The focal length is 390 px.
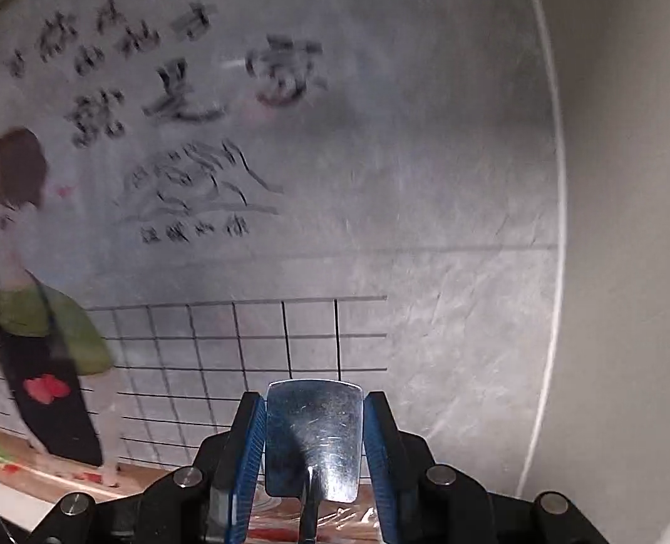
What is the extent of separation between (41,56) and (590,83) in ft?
1.557

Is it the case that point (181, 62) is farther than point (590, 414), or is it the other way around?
point (181, 62)

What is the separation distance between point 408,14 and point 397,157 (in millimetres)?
116

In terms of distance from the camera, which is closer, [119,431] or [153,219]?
[153,219]

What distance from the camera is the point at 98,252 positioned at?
30.2 cm

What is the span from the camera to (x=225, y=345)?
1.027ft

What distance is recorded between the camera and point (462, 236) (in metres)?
0.277

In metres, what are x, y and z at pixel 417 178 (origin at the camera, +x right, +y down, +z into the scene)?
(0.060, -0.068, 0.270)

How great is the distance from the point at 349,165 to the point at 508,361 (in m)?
0.205

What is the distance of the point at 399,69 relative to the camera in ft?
0.825

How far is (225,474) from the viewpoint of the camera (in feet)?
0.250

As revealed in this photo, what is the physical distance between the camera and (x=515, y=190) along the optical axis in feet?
0.871

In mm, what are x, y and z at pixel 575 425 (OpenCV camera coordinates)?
(191, 115, 241)

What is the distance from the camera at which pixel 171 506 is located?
6.4cm

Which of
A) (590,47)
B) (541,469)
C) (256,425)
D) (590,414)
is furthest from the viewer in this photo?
(541,469)

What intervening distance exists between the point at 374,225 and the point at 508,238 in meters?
0.105

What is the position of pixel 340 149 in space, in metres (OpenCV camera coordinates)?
(0.004, -0.089, 0.270)

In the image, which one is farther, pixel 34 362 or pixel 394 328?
pixel 34 362

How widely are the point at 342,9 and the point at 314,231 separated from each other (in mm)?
176

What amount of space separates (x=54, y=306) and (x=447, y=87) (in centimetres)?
41.2

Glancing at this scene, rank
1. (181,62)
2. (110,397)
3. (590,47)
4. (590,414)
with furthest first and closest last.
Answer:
(110,397) → (181,62) → (590,414) → (590,47)

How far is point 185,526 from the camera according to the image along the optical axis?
62 mm

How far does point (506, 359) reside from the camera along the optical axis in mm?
297
